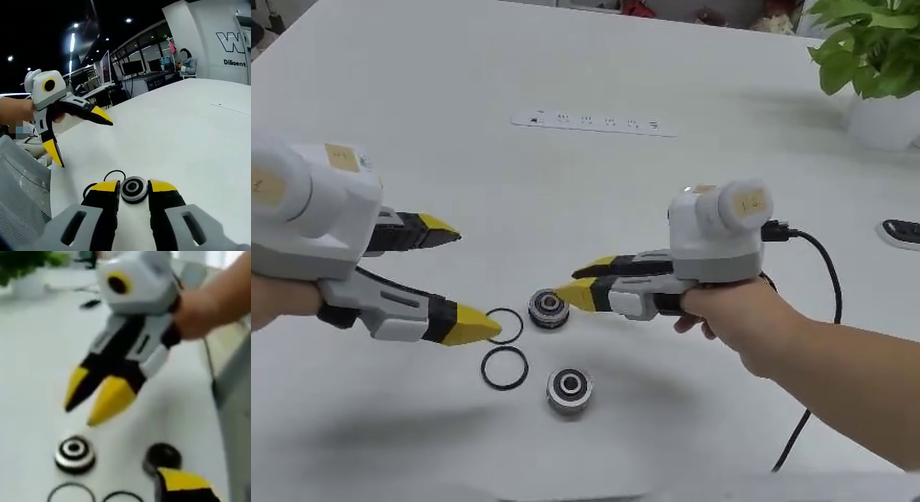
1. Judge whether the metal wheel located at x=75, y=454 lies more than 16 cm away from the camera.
Yep
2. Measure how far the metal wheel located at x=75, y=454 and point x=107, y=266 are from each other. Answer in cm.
19.1 cm
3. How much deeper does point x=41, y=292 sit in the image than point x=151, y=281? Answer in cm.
57.9 cm
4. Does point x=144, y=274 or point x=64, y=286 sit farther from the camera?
Point x=64, y=286
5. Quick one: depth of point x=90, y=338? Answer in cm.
47.4 cm
